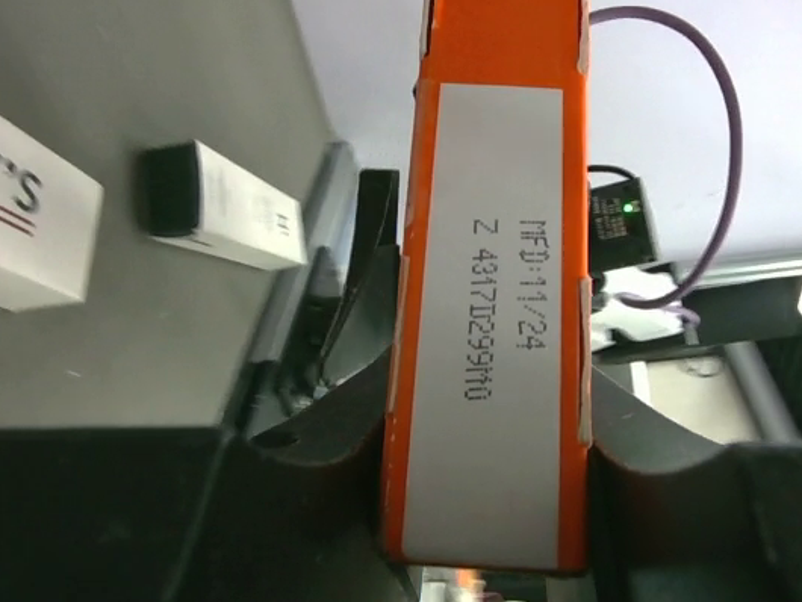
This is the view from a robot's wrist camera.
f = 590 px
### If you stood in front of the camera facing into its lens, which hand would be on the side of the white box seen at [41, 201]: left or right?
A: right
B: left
A: right

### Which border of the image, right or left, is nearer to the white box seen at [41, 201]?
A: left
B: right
A: left

